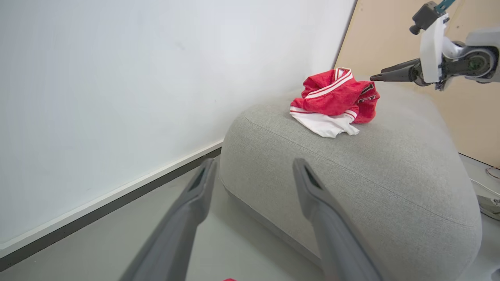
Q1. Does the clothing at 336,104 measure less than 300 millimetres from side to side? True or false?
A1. true

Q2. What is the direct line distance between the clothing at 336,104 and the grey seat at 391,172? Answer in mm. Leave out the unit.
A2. 174

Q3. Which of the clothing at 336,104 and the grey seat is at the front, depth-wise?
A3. grey seat

